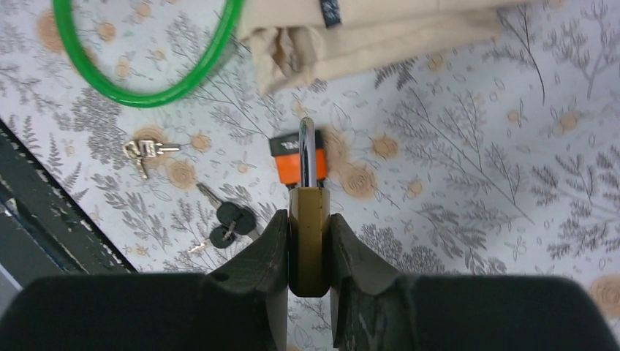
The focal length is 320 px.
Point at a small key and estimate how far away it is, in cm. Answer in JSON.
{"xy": [151, 149], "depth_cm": 30.8}
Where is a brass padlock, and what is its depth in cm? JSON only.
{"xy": [308, 211], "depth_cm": 11.5}
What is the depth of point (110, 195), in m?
0.327
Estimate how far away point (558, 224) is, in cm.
26.7
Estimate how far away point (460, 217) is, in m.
0.278
